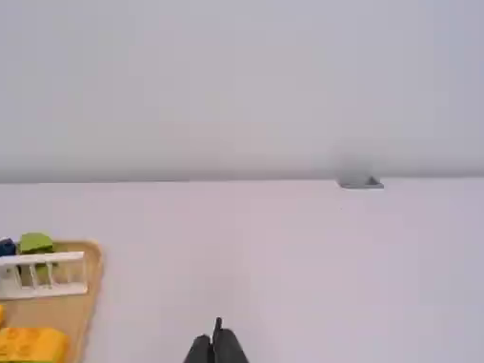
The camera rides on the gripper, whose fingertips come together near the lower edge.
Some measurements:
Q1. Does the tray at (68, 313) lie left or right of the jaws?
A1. Left for the tray at (68, 313).

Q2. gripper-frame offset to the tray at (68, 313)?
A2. You'd move 5.3 inches left, 6.2 inches down and 7.7 inches forward.

